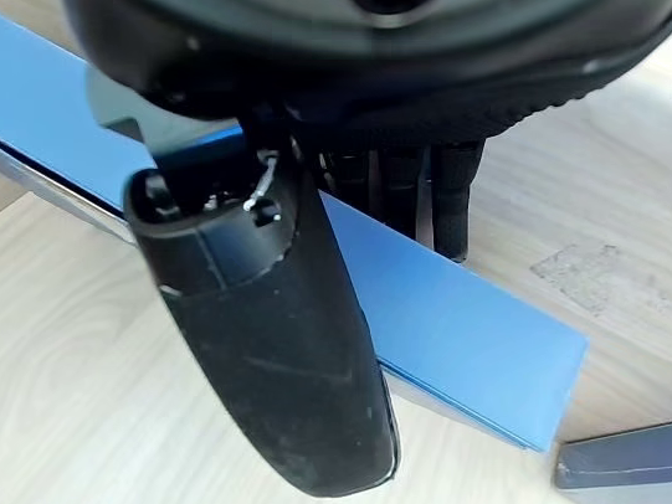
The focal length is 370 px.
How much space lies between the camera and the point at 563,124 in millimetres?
117

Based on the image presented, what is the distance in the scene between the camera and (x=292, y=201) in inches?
2.15

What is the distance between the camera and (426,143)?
2.63 inches

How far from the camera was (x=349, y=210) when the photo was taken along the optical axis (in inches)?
3.93

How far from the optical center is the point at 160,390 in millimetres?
277

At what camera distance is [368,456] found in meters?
0.079

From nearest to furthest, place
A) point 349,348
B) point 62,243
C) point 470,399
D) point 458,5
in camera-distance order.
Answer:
point 458,5 < point 349,348 < point 470,399 < point 62,243

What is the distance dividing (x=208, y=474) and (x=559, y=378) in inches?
9.57

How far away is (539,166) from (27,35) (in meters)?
0.168

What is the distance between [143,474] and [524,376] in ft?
0.856

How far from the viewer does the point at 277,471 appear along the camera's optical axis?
79 millimetres

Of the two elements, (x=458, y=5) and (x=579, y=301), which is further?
(x=579, y=301)

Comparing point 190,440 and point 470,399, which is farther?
point 190,440

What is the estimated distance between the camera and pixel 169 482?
0.821 ft

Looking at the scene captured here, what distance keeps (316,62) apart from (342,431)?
64 millimetres

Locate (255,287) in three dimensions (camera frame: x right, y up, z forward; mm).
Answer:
(-11, -5, 54)

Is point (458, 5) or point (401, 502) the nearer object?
point (458, 5)

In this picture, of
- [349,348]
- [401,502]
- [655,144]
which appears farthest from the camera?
[401,502]

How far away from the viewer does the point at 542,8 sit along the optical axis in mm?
45

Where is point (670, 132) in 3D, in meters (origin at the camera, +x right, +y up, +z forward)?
(0.098, 0.035, 0.107)

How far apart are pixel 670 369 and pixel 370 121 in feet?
0.643

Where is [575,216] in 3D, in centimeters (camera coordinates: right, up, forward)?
(8.9, 1.3, 13.7)

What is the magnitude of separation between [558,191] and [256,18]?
12.5 centimetres
